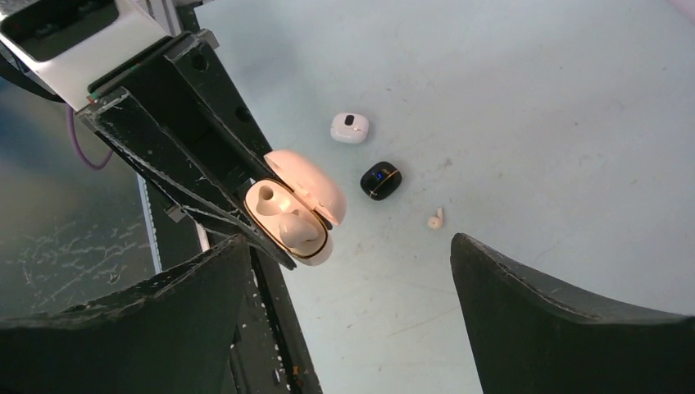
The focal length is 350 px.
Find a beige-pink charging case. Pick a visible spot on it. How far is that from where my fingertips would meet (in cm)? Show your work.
Where the fingertips would meet: pixel (348, 240), depth ≈ 14.9 cm
Beige-pink charging case: pixel (312, 199), depth ≈ 16.5 cm
Ahead = object depth - fingertip depth = 16.5 - 14.9 = 1.6 cm
Right of the fingertips ≈ -1.7 cm
Down from the fingertips ≈ -1.7 cm
Distance = √(ahead² + right² + down²) = √(1.6² + (-1.7)² + (-1.7)²) = 2.9 cm
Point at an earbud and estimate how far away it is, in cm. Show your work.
Pixel: (297, 231)
Edges: (279, 234), (309, 222)
Size in the image = √((309 - 279)² + (234 - 222)²) = 32 px
True size ≈ 1.5 cm
Depth = focal length · true size / size in the image = 350 · 1.5 / 32 = 16.4 cm
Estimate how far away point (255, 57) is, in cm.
60.4
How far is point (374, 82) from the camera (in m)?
0.556
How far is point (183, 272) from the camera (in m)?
0.100
